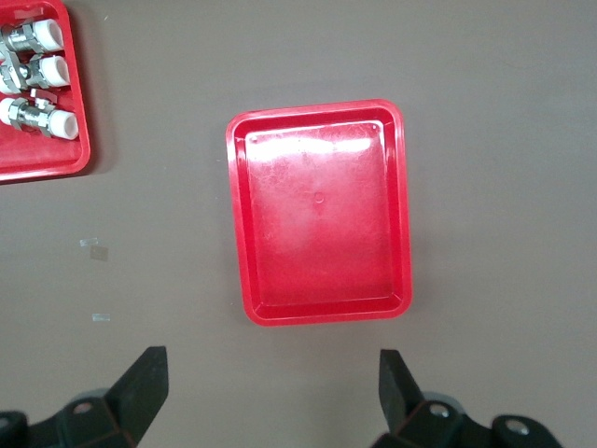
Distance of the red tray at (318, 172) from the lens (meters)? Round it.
0.57 m.
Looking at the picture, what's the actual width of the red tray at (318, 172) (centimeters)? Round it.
26 cm.
